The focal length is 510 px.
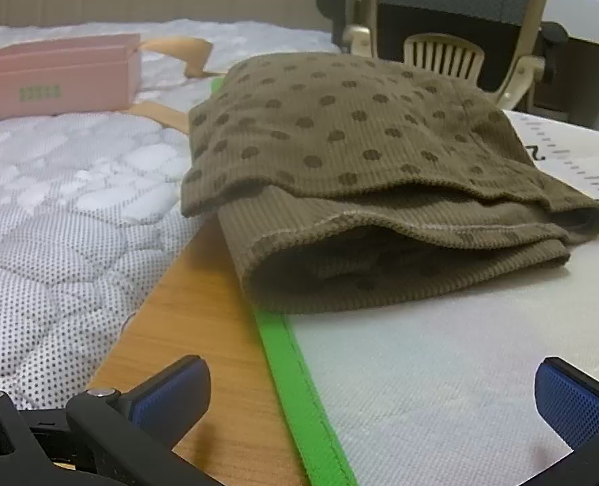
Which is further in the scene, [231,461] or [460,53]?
[460,53]

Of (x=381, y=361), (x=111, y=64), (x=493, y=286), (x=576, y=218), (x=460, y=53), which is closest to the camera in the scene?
(x=381, y=361)

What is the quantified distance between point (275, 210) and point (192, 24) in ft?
4.611

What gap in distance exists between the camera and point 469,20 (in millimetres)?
1107

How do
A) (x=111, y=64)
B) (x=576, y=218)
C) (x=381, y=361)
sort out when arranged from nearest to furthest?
(x=381, y=361)
(x=576, y=218)
(x=111, y=64)

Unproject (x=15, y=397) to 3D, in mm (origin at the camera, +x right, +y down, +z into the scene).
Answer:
(-109, 57, 165)

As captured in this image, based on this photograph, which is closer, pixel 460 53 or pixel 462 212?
pixel 462 212

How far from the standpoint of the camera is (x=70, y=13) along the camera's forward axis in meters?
1.542

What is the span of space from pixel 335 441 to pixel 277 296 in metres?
0.074

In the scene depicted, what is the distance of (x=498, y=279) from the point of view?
23.9cm

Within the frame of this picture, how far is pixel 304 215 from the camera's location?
21.1 cm

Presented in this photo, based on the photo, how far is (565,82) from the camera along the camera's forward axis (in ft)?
5.685

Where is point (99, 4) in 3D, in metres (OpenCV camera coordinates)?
(-0.710, -0.802, 1.517)

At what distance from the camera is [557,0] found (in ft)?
4.424

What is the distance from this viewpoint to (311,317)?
0.674ft

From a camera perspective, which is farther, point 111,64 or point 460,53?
point 460,53

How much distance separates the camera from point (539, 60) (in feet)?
3.532

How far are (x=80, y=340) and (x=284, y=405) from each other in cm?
9.7

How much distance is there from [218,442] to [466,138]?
0.901 feet

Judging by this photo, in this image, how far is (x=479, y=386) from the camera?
0.173 metres

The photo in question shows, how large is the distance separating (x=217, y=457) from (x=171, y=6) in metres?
1.626

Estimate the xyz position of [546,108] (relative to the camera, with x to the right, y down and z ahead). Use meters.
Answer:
(0.972, -0.546, 1.817)

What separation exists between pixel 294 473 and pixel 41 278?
16.1 centimetres
